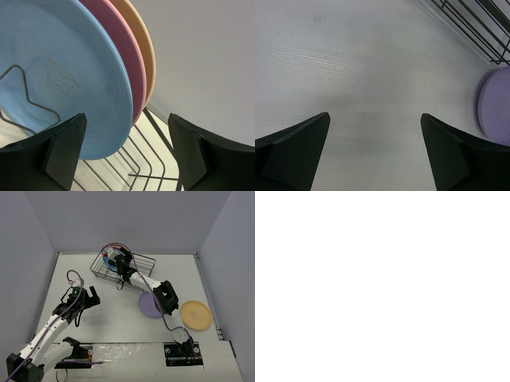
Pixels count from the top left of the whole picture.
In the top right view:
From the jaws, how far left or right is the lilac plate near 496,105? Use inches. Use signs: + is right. 11.4
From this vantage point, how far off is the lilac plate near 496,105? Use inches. 14.9
